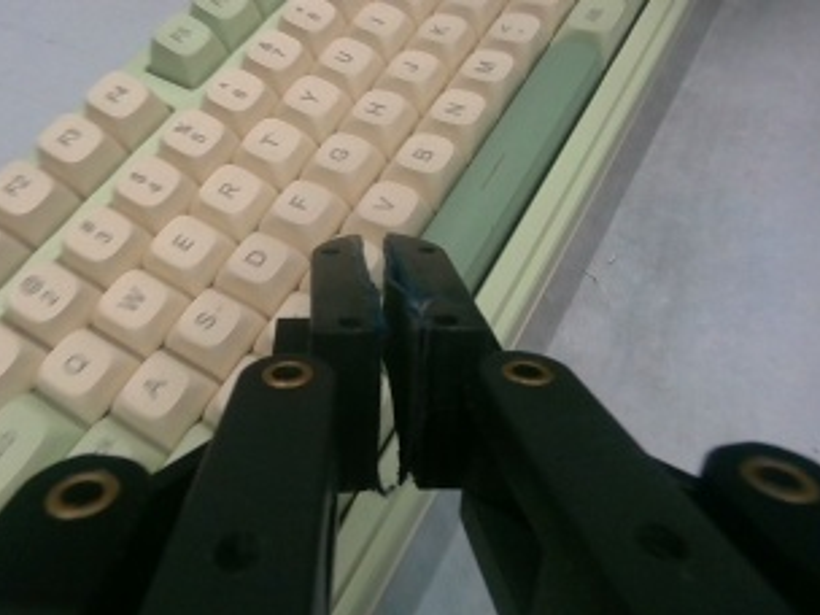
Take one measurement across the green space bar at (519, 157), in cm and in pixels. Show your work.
Actual span ≈ 1.7 cm
Opposite edges: (486, 138), (545, 172)
Apparent span = √((545 − 486)² + (172 − 138)²) = 68 px
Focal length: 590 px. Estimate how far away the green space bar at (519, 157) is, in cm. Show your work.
Depth = focal length × actual span ÷ apparent span = 590 × 1.7 ÷ 68 = 14.8 cm
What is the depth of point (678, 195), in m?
0.171
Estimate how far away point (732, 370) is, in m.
0.143
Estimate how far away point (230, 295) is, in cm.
13.7
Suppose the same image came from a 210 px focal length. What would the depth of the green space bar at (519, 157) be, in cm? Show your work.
Depth = focal length × actual span ÷ apparent span = 210 × 1.7 ÷ 68 = 5.2 cm
